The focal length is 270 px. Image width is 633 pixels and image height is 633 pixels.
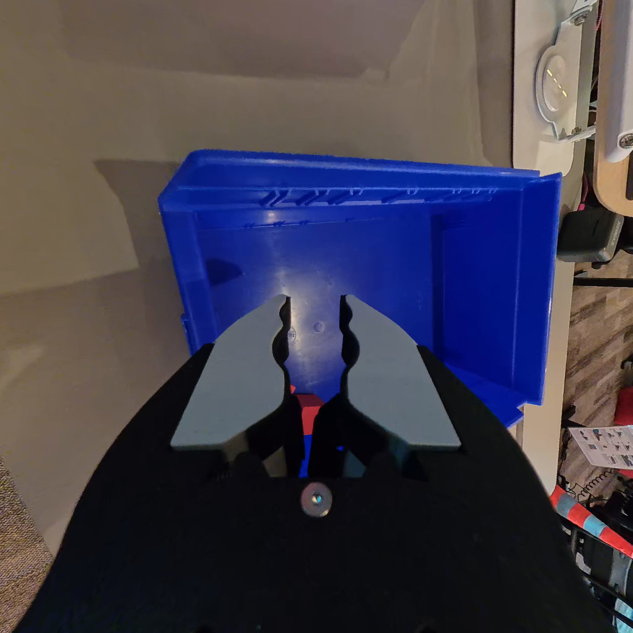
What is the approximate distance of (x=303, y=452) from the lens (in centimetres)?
22.5

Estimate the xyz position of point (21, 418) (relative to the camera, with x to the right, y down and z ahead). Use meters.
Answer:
(-0.176, 0.061, 0.159)

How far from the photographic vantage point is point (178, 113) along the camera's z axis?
17.4cm

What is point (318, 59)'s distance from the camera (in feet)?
0.694

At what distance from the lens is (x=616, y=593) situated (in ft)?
5.972

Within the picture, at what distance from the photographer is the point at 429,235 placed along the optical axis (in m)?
0.296

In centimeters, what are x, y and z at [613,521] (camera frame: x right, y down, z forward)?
(210.3, 145.2, 187.9)

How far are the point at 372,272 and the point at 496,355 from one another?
0.164m

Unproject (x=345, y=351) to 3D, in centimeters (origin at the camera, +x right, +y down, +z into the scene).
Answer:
(1.2, 1.4, 10.8)

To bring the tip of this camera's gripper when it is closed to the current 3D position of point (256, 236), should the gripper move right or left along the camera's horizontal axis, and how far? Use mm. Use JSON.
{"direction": "left", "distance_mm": 47}

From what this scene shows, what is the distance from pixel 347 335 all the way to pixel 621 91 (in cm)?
35.5

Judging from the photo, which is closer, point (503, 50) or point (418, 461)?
point (418, 461)

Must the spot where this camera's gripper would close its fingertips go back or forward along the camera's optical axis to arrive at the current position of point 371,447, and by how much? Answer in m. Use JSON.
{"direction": "back", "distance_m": 0.075}

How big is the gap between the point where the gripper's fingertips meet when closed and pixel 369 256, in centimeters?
13.9

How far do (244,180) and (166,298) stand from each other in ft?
0.364

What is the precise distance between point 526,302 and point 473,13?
1.016 feet

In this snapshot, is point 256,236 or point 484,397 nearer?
point 256,236

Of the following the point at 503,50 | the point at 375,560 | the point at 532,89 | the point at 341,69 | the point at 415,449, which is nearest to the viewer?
the point at 375,560

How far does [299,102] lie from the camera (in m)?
0.209

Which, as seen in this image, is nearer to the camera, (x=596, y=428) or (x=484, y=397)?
(x=484, y=397)

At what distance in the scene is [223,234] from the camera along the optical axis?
0.196 metres

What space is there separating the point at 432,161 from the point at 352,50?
0.411ft

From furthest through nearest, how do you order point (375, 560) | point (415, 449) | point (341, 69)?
point (341, 69) > point (415, 449) > point (375, 560)

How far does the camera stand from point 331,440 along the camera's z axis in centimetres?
19.4

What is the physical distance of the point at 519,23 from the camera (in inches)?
12.22

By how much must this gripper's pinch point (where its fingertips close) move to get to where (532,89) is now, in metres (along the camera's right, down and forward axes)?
(0.278, -0.284, 0.197)

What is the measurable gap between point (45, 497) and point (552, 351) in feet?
2.273
